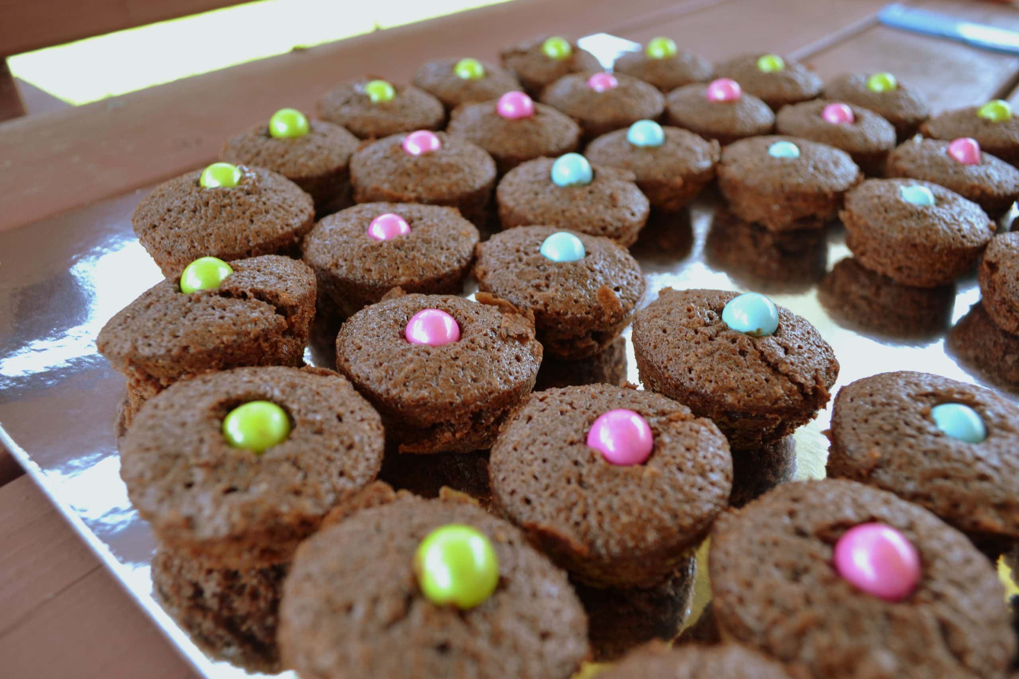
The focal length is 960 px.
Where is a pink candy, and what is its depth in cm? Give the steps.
Location: (879, 561)
Endpoints: (839, 539), (916, 583)
Span in pixels = √((916 - 839)² + (583 - 539)²) = 89 px
Physical span ≈ 1.2 cm
Distance = focal length × physical span / span in pixels = 960 × 1.2 / 89 = 12.9 cm
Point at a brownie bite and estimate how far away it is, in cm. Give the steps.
Location: (610, 483)
Endpoints: (490, 458), (725, 505)
Span in pixels = √((725 - 490)² + (505 - 458)²) = 240 px
Physical span ≈ 3.8 cm
Distance = focal length × physical span / span in pixels = 960 × 3.8 / 240 = 15.2 cm
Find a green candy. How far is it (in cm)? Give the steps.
Location: (457, 566)
Endpoints: (421, 541), (491, 594)
Span in pixels = √((491 - 421)² + (594 - 541)²) = 88 px
Physical span ≈ 1.2 cm
Distance = focal length × physical span / span in pixels = 960 × 1.2 / 88 = 13.1 cm
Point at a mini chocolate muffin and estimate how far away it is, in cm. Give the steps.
Location: (241, 479)
Endpoints: (128, 493), (381, 430)
Span in pixels = √((381 - 128)² + (493 - 430)²) = 261 px
Physical span ≈ 4.1 cm
Distance = focal length × physical span / span in pixels = 960 × 4.1 / 261 = 15.1 cm
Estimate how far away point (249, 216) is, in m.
0.21
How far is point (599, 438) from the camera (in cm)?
15.6
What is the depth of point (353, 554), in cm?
13.4
